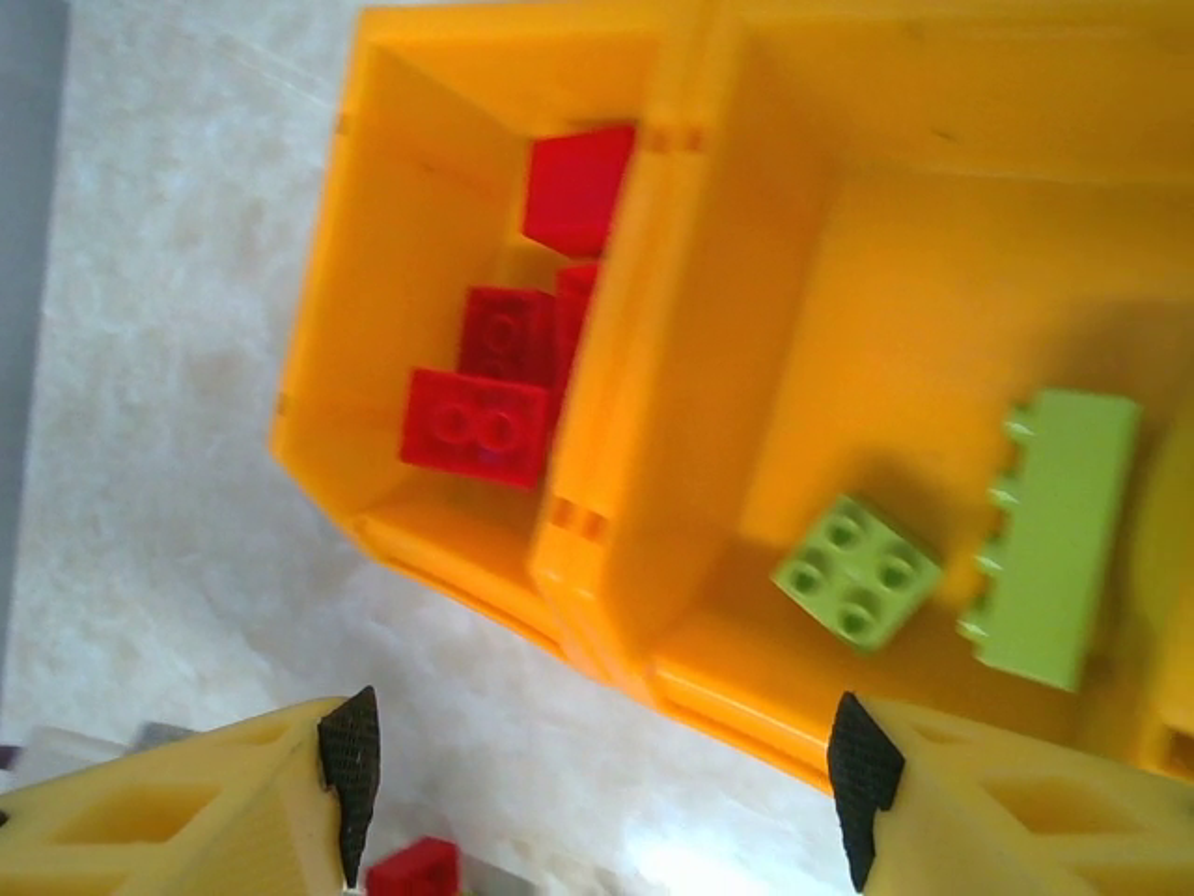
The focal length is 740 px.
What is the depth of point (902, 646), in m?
0.203
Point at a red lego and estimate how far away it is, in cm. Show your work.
Location: (482, 428)
Endpoints: (469, 474), (485, 380)
Apparent span = √((485 − 469)² + (474 − 380)²) = 95 px
Physical span ≈ 3.1 cm
Distance from the camera = focal length × physical span ÷ apparent span = 740 × 3.1 ÷ 95 = 24.1 cm
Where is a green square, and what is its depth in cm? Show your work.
Location: (855, 574)
Endpoints: (811, 534), (908, 619)
Apparent span = √((908 − 811)² + (619 − 534)²) = 129 px
Physical span ≈ 3.2 cm
Distance from the camera = focal length × physical span ÷ apparent span = 740 × 3.2 ÷ 129 = 18.4 cm
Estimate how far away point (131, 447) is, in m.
0.438
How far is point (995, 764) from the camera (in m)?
0.070
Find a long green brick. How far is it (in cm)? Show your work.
Location: (1030, 626)
Endpoints: (1016, 672), (1079, 393)
Apparent span = √((1079 − 1016)² + (672 − 393)²) = 286 px
Physical span ≈ 6.3 cm
Distance from the camera = focal length × physical span ÷ apparent span = 740 × 6.3 ÷ 286 = 16.3 cm
